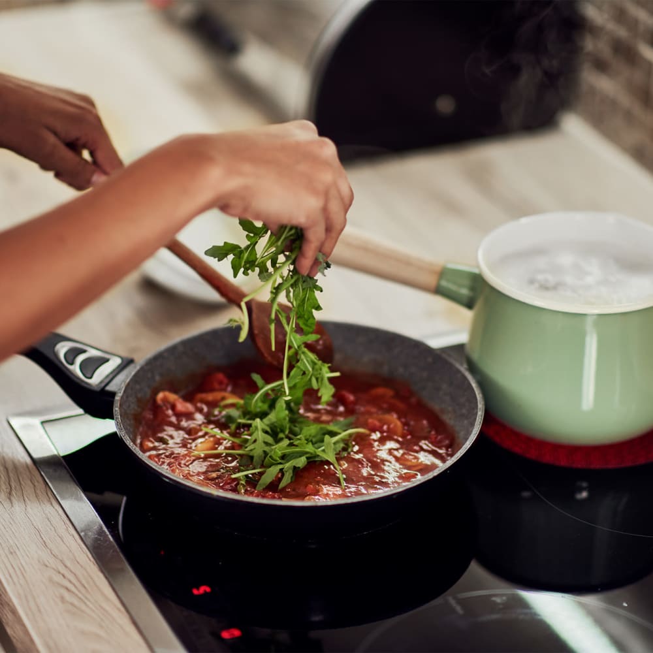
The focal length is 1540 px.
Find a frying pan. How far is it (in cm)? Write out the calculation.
Location: (224, 348)
Edges: (28, 354), (472, 439)
Size in pixels = sqrt((472 - 28)^2 + (439 - 354)^2) = 452 px
Real size ≈ 35.4 cm
Distance = focal length * real size / size in pixels = 1540 * 35.4 / 452 = 120.6 cm
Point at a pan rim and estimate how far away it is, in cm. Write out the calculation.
Location: (302, 503)
Edges: (121, 437), (479, 430)
Size in pixels = sqrt((479 - 121)^2 + (437 - 430)^2) = 358 px
Real size ≈ 24.7 cm
Distance = focal length * real size / size in pixels = 1540 * 24.7 / 358 = 106.3 cm
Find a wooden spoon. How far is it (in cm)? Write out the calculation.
Location: (253, 309)
Edges: (168, 245), (328, 362)
Size in pixels = sqrt((328 - 168)^2 + (362 - 245)^2) = 198 px
Real size ≈ 15.7 cm
Distance = focal length * real size / size in pixels = 1540 * 15.7 / 198 = 122.1 cm
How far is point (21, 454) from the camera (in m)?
1.21
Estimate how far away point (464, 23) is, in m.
1.75
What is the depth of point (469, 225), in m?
1.63
